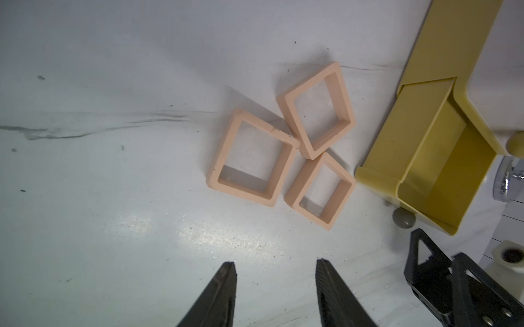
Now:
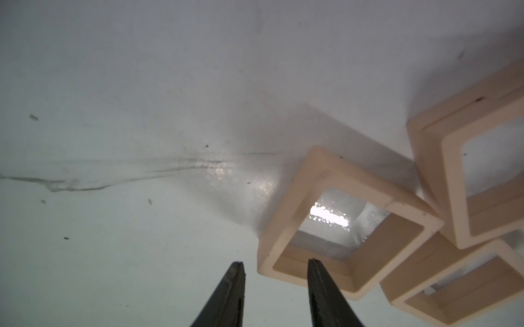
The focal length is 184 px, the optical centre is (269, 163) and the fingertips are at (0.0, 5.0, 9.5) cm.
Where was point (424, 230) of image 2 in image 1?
[292, 147]
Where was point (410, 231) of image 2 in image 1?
[288, 152]
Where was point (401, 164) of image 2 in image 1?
[279, 120]
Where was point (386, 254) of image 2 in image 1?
[280, 169]
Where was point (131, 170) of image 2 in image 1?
[112, 121]
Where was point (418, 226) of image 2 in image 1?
[290, 146]
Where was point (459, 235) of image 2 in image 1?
[307, 149]
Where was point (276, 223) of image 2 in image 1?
[217, 154]
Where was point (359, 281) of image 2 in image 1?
[271, 191]
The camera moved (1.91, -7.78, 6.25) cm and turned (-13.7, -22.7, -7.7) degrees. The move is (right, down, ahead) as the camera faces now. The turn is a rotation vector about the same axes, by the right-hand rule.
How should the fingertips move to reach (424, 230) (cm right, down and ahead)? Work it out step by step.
Match in image 1: (292, 147)
Lens distortion: small
Without the rotation = (292, 147) rotated by (13.7, 22.7, 7.7) degrees = (384, 104)
Disparity in y = 104 - 230 = -126 px
Pixels from centre = 104 - 163 = -59 px
Depth = (focal length · move down - pixels from centre · move ahead) / disparity = (184 · (-7.78) - (-59) · 6.25) / (-126) = (-1431.52 - (-368.75)) / (-126) = -1062.77 / (-126) = 8.4 cm
Right of the camera ≈ 7.1 cm
Down from the camera ≈ 2.8 cm
From the fingertips = (right, down, depth) - fingertips = (7.1, 2.8, 8.4) - (0.0, 5.0, 9.5) = (7.1, -2.2, -1.1) cm
Between the fingers? no
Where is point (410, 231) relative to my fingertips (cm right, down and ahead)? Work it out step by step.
Match in image 1: (288, 152)
Lens distortion: small
Without the rotation = (288, 152) rotated by (13.7, 22.7, 7.7) degrees = (377, 110)
Disparity in y = 110 - 231 = -121 px
Pixels from centre = 110 - 163 = -53 px
Depth = (focal length · move down - pixels from centre · move ahead) / disparity = (184 · (-7.78) - (-53) · 6.25) / (-121) = (-1431.52 - (-331.25)) / (-121) = -1100.27 / (-121) = 9.1 cm
Right of the camera ≈ 7.0 cm
Down from the camera ≈ 3.1 cm
From the fingertips = (right, down, depth) - fingertips = (7.0, 3.1, 9.1) - (0.0, 5.0, 9.5) = (7.0, -1.9, -0.4) cm
Between the fingers? no
